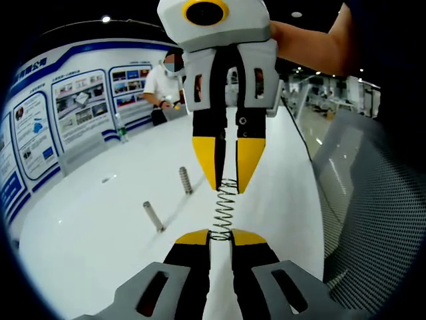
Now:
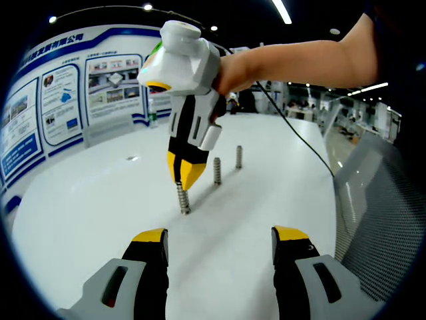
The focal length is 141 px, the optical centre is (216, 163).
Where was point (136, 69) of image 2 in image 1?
[101, 84]
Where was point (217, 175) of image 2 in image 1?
[187, 184]
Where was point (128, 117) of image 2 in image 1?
[99, 135]
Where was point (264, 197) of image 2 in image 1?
[239, 198]
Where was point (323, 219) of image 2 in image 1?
[306, 210]
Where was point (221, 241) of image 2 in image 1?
hidden
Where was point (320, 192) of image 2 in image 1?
[299, 180]
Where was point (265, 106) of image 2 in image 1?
[234, 98]
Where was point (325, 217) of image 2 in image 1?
[309, 207]
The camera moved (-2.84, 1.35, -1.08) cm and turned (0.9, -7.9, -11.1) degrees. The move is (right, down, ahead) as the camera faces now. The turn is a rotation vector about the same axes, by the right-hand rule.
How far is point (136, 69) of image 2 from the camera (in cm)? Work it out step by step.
Same point in image 1: (101, 84)
Lens distortion: too large to triangulate
Depth ≈ 149.9 cm
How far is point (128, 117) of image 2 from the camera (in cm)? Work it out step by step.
Same point in image 1: (99, 135)
Lens distortion: too large to triangulate
Depth ≈ 85.9 cm
